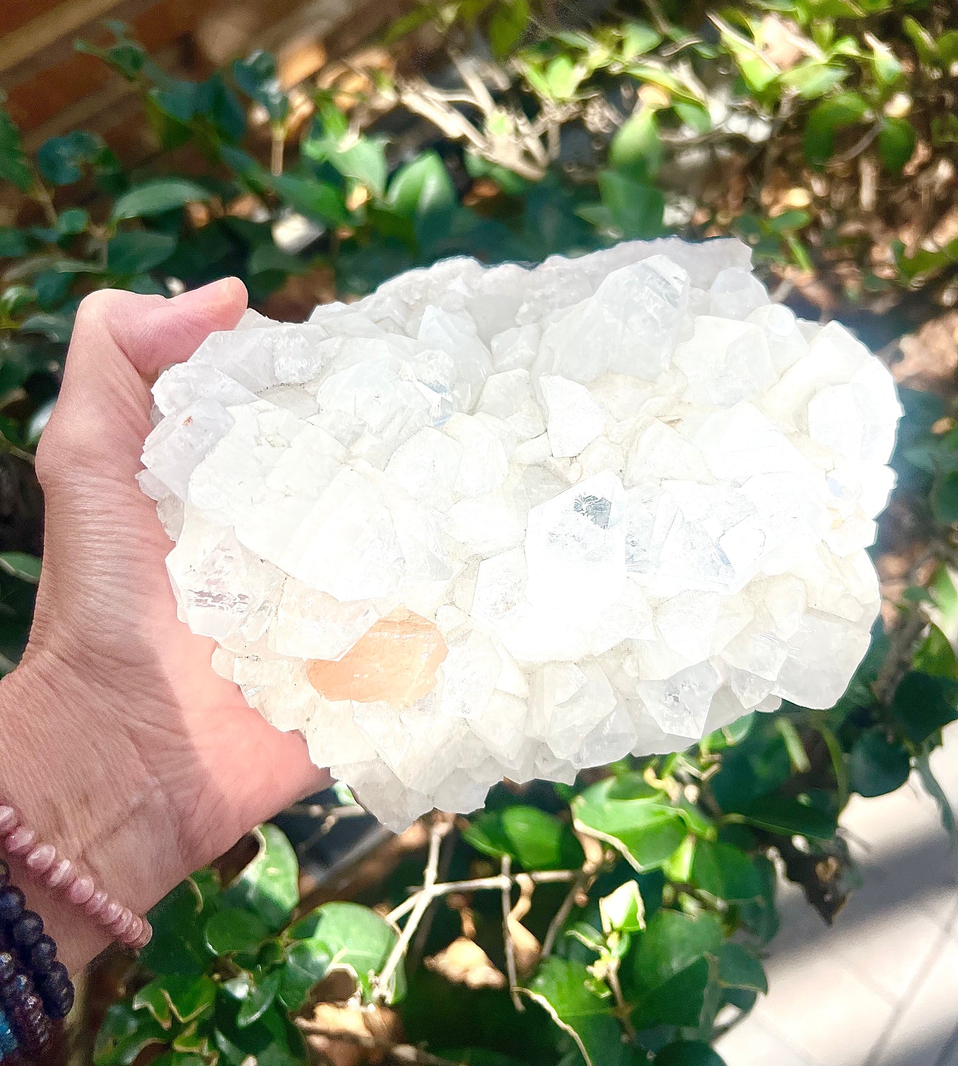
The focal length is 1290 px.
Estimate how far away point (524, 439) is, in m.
0.31
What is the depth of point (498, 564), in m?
0.30
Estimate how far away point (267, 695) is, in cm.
31.8
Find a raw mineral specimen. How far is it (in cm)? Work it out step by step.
Position in the image: (524, 516)
Edges: (172, 553), (891, 473)
Apparent size = sqrt((891 - 172)**2 + (553 - 473)**2) = 723 px
True size ~ 17.0 cm
Depth = focal length * true size / apparent size = 1290 * 17.0 / 723 = 30.3 cm
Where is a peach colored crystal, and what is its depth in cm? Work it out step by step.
Position in the image: (384, 663)
Edges: (314, 687), (445, 641)
Apparent size = sqrt((445 - 314)**2 + (687 - 641)**2) = 139 px
True size ~ 3.2 cm
Depth = focal length * true size / apparent size = 1290 * 3.2 / 139 = 29.7 cm
